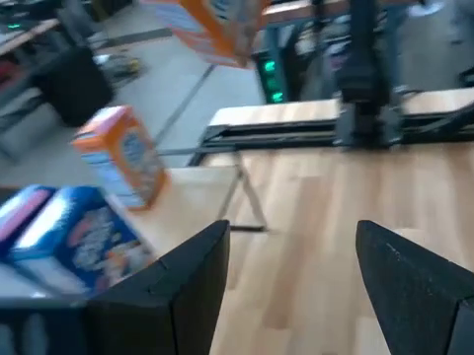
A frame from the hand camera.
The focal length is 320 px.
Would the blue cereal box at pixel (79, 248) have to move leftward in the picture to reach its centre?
no
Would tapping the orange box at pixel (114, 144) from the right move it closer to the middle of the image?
no
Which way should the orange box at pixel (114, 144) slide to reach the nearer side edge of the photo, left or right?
left
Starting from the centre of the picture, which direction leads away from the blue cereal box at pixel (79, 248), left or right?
right
